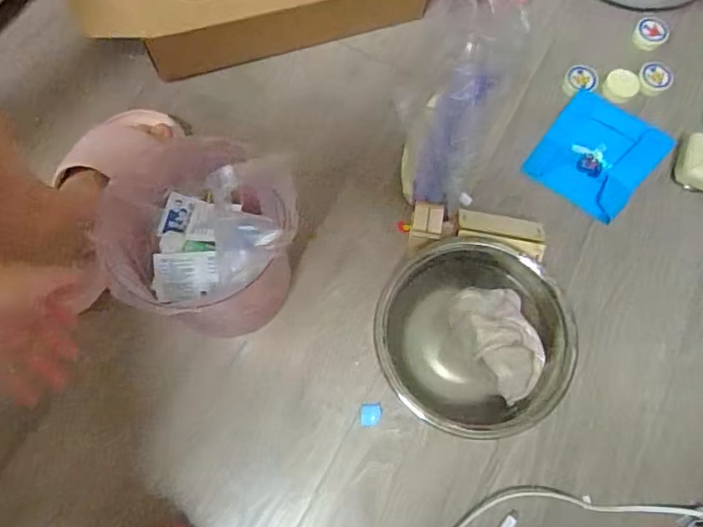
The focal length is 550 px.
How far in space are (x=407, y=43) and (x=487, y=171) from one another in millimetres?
217

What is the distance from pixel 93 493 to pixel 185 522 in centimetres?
10.1

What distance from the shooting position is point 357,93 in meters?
0.710

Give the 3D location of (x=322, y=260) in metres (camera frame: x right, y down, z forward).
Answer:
(-0.034, -0.003, 0.643)

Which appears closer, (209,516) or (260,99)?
(209,516)

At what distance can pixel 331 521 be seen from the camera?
0.561 meters

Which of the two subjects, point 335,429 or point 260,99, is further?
point 260,99

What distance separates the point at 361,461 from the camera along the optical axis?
0.581 m

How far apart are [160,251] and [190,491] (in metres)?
0.248

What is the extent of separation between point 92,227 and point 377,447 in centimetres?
37.1

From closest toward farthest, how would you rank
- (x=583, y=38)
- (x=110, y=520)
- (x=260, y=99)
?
1. (x=110, y=520)
2. (x=260, y=99)
3. (x=583, y=38)

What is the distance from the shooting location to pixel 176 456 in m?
0.579

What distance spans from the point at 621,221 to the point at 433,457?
36.8cm

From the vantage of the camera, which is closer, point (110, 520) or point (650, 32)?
point (110, 520)

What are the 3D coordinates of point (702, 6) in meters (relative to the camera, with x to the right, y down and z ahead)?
(0.489, -0.359, 0.768)

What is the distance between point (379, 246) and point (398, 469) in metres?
0.248

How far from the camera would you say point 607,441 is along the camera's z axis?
1.973 ft

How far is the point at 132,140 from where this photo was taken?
24.52 inches

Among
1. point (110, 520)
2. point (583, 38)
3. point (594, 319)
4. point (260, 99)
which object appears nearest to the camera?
point (110, 520)

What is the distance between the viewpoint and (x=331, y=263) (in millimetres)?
643

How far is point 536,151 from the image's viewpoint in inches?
27.92

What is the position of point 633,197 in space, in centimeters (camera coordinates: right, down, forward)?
(35.1, -8.2, 68.8)

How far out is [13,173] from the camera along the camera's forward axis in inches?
21.37
